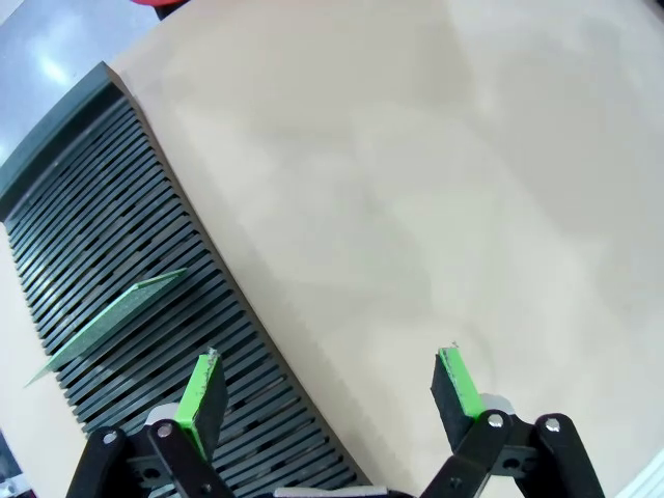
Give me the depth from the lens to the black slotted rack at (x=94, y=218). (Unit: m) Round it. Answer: 0.25
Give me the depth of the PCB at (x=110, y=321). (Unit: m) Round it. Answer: 0.22
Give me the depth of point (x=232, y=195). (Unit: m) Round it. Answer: 0.27
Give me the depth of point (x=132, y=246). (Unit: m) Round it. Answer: 0.24
